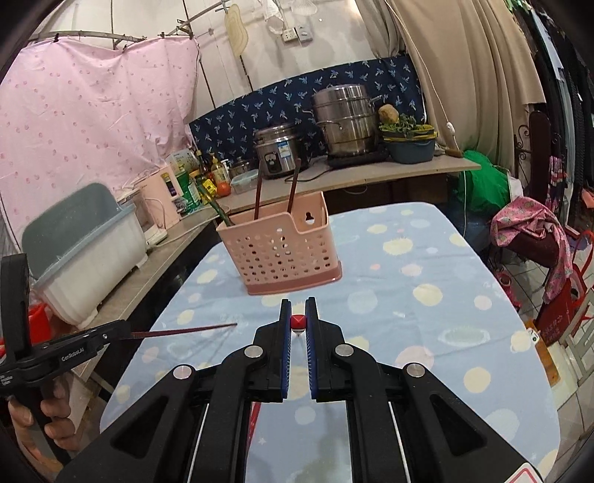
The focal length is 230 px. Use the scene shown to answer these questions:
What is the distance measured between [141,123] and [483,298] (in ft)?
4.727

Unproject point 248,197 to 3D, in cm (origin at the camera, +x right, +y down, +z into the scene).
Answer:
(-21.8, -22.6, 96.5)

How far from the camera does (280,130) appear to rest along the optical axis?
99.5 cm

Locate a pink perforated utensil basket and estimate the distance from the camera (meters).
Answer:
(282, 253), 0.374 meters

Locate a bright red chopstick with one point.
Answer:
[298,321]

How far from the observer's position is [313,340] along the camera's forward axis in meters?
0.084

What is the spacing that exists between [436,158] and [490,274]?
29.64 inches

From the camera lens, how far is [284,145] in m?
1.010

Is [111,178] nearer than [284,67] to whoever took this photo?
Yes

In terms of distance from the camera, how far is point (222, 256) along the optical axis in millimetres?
622

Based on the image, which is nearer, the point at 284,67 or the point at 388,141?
the point at 388,141

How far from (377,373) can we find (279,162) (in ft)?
3.562

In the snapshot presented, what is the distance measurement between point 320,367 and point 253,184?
3.459 feet

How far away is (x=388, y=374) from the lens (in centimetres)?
6.5

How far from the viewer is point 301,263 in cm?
38.2

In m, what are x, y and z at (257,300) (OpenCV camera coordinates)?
(-0.077, 0.093, 0.415)

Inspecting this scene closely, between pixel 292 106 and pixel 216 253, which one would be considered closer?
pixel 216 253

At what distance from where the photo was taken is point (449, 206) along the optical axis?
0.903m

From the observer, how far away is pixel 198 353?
13.11 inches
